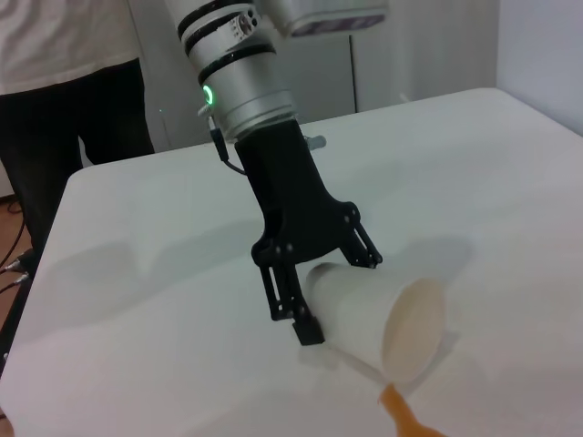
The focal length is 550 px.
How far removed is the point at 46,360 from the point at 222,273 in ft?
0.508

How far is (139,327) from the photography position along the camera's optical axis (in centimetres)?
45.0

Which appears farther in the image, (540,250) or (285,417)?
(540,250)

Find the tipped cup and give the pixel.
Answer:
(379, 318)

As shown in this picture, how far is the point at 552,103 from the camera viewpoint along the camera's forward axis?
70.7 cm

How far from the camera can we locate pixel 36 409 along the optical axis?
1.274 ft

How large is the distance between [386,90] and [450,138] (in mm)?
605

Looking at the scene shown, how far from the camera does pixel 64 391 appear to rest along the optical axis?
1.312ft

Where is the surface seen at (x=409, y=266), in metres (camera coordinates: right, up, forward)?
(0.097, -0.040, 0.479)

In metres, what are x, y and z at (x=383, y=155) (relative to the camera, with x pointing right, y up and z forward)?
(0.104, 0.078, 0.664)

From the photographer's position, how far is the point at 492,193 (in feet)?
1.860

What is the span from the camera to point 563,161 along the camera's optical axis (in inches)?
23.80

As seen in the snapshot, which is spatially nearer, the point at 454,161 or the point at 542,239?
the point at 542,239

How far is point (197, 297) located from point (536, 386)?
26.9 centimetres

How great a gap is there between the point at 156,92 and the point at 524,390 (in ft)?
4.311

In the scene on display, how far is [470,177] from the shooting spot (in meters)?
0.598

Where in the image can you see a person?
(73, 82)

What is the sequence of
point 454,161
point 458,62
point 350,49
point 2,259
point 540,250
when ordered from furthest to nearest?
1. point 2,259
2. point 350,49
3. point 458,62
4. point 454,161
5. point 540,250

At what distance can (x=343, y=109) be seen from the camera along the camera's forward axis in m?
1.543
